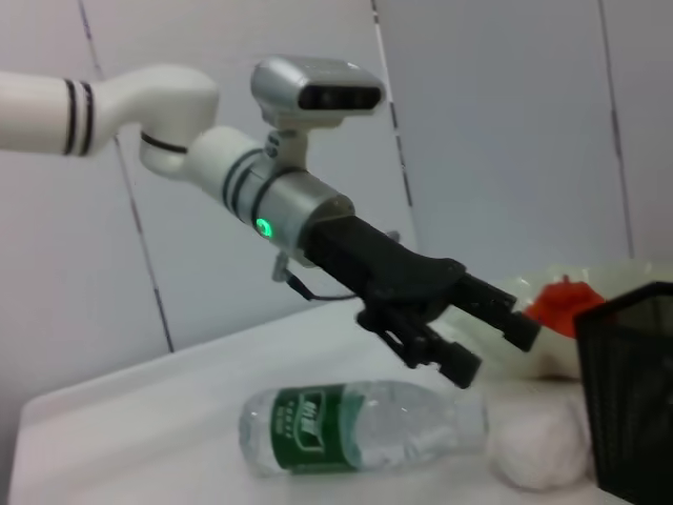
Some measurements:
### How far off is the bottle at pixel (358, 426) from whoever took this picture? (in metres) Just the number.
0.434

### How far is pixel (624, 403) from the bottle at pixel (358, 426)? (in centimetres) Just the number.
17.1

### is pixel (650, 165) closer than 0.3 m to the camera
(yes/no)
no

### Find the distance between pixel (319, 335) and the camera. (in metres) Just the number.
0.818

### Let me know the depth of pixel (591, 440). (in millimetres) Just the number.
368

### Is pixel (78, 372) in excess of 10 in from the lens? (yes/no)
yes

